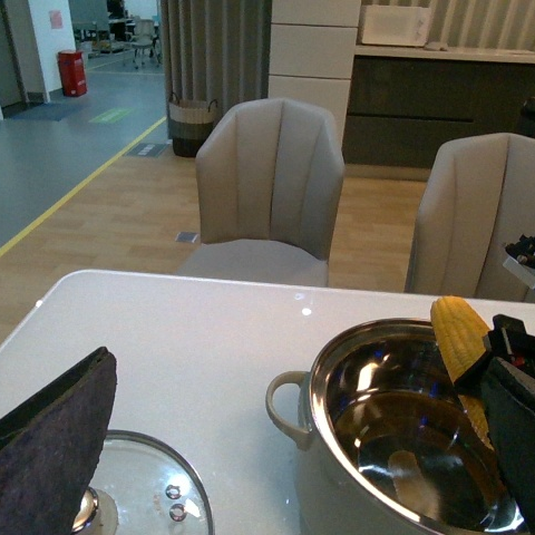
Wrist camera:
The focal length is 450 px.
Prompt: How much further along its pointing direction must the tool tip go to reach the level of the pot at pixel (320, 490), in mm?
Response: 153mm

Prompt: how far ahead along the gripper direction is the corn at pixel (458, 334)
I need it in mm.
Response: 205mm

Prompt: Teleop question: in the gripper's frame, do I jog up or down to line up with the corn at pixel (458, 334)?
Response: Down

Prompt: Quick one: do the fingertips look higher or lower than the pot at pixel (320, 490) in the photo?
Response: Higher

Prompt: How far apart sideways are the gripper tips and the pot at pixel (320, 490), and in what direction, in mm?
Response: Right: 45mm

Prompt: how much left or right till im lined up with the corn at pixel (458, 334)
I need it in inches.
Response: Right: 6.0in

